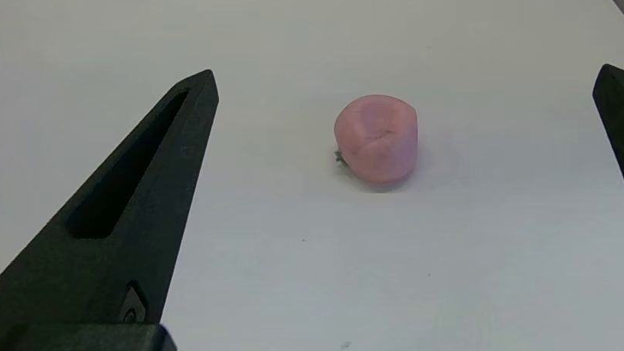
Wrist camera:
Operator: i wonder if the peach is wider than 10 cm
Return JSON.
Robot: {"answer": false}
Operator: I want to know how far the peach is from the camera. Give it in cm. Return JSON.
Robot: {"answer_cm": 35.4}
